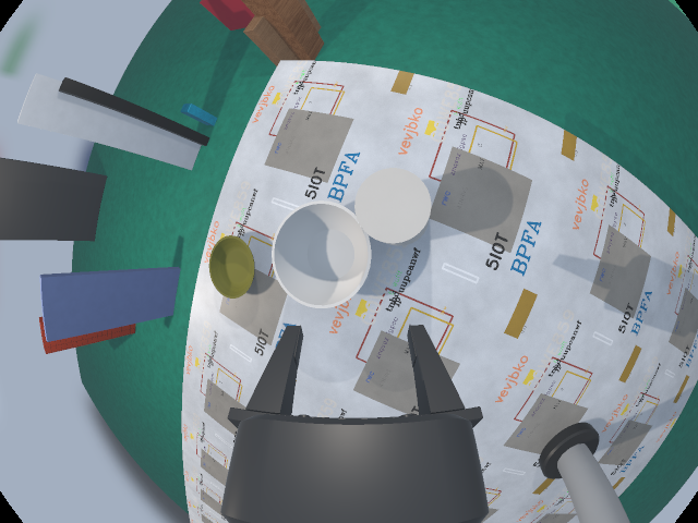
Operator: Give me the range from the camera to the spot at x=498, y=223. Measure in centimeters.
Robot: 22.7 centimetres.
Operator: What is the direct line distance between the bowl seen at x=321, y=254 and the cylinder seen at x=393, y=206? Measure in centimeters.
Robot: 10.8 centimetres.
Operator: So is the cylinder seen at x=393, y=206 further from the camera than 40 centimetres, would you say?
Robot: Nope.
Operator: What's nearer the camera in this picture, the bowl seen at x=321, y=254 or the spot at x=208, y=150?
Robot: The bowl seen at x=321, y=254.
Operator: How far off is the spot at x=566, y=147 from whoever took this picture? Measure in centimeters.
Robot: 19.8 centimetres.
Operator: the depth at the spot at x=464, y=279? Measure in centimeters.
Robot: 23.9 centimetres.
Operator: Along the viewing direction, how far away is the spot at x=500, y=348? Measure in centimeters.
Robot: 22.8 centimetres.
